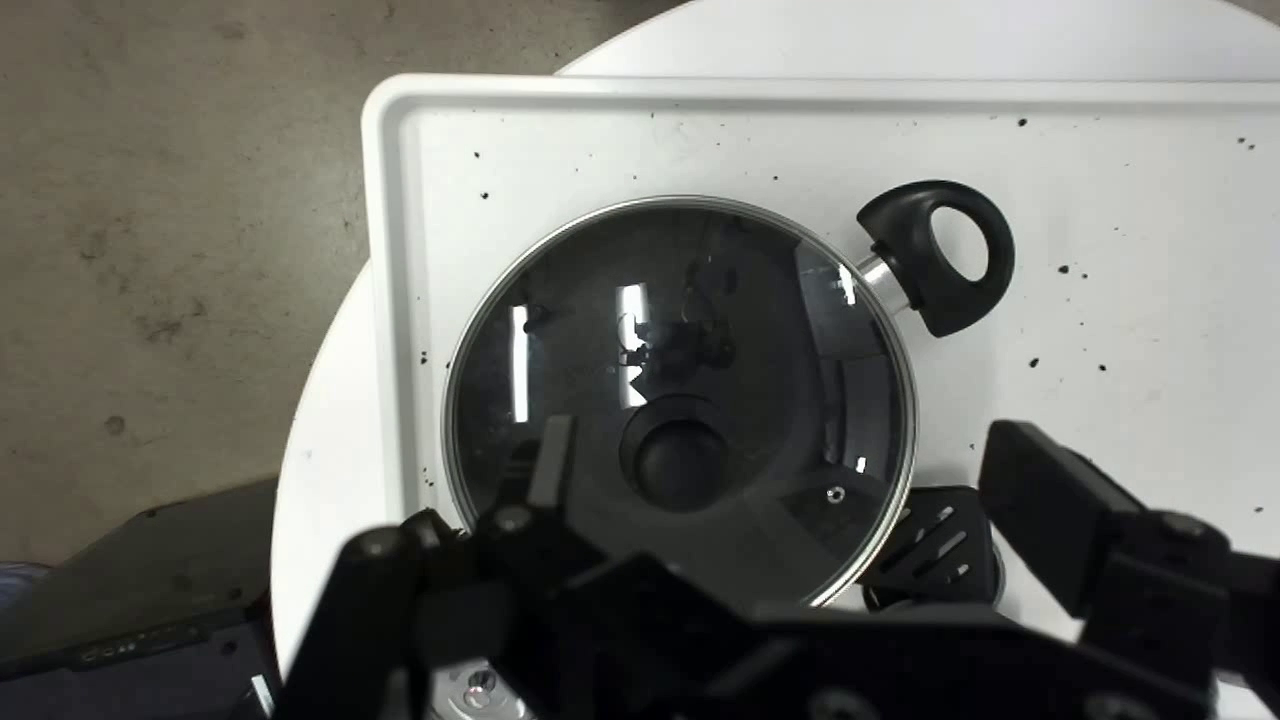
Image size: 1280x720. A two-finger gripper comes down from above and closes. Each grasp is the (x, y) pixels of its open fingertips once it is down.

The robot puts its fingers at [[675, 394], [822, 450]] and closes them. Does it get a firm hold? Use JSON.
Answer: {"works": false, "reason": "slips"}

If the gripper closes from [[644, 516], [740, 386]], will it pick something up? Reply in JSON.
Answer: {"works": true}

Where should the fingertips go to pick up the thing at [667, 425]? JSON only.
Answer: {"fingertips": [[599, 461], [756, 428]]}

